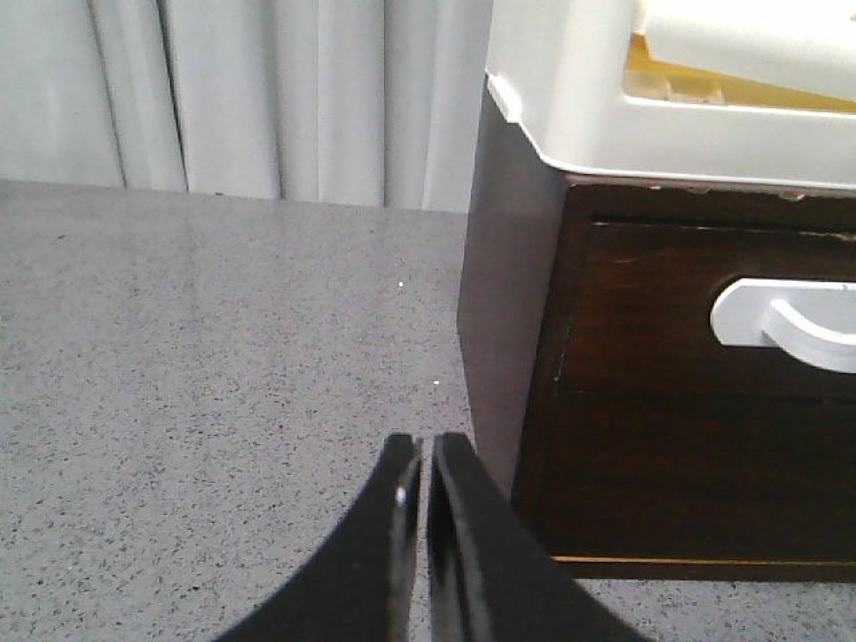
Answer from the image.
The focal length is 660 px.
**Moving the white handle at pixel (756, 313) away from the photo's centre by pushing: which side is the pusher on, right or left?**
Left.

**Sorting the image centre and the white handle by x ascending, which comes first, the object or the centre?**
The centre.

**To centre the drawer at pixel (639, 335), which direction would be counterproductive to pan, left or right?**
Left.

**If the camera pans left, will the drawer at pixel (639, 335) drift toward the middle of the frame?**
No.

